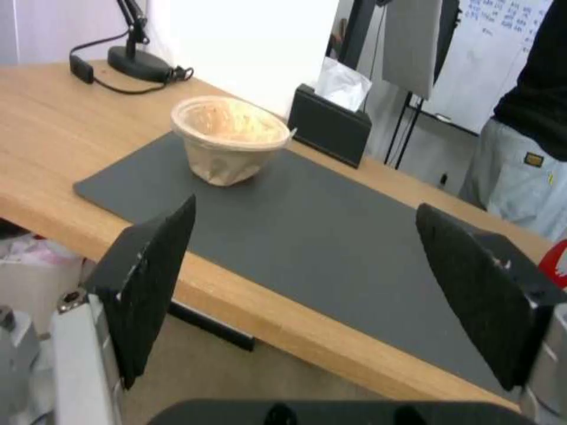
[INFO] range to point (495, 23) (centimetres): 228.1
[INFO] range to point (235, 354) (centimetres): 120.5
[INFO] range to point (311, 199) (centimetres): 50.0
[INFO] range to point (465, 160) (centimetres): 275.7
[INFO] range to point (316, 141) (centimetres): 72.1
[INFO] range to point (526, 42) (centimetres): 226.7
